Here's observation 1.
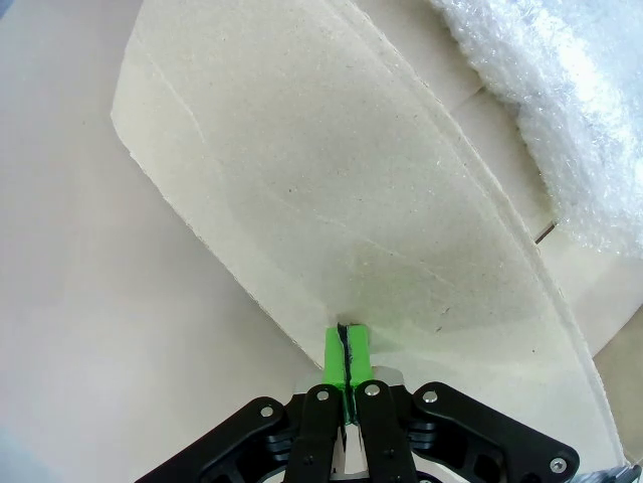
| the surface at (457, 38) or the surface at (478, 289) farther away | The surface at (457, 38) |
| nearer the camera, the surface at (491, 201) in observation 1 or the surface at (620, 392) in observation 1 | The surface at (491, 201) in observation 1 |
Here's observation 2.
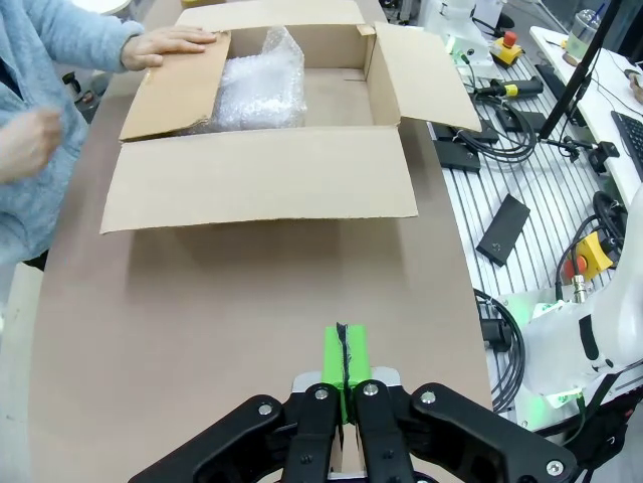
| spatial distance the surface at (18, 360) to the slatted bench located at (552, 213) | 199.0 cm |
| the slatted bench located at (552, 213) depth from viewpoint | 65.9 cm |
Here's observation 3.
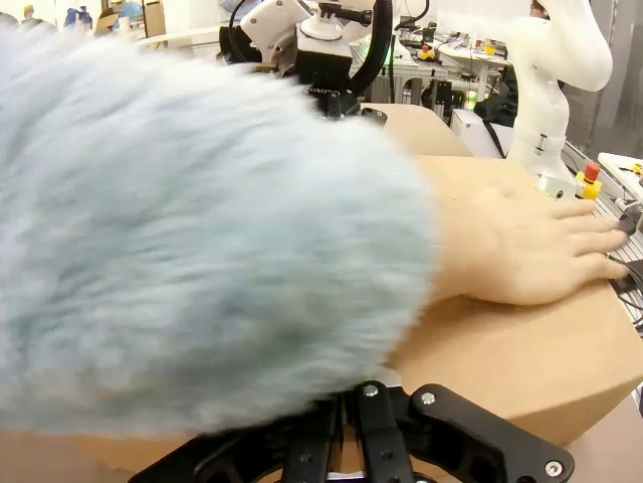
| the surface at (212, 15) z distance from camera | 301.0 cm |
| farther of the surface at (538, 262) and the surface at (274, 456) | The surface at (538, 262) |
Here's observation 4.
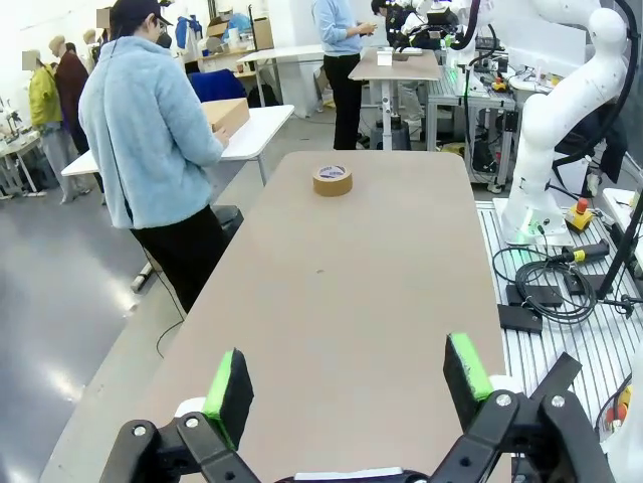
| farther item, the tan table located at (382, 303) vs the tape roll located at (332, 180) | The tape roll |
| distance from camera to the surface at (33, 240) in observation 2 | 53.0 cm |
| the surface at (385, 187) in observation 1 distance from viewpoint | 10.8 cm |
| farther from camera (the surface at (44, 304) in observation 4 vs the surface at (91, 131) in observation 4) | The surface at (44, 304) in observation 4 |
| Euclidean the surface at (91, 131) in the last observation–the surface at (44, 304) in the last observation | 192.7 cm |
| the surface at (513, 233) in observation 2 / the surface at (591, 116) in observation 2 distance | 47.1 cm |
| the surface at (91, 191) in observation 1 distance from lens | 19.0 cm |
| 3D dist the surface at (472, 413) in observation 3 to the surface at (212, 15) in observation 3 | 390.1 cm |
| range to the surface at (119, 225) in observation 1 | 19.5 cm |
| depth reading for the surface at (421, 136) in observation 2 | 54.1 cm |
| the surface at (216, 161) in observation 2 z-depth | 38.3 cm |
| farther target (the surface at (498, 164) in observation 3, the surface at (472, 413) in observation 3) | The surface at (498, 164) in observation 3 |
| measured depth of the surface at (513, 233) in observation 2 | 61.8 cm |
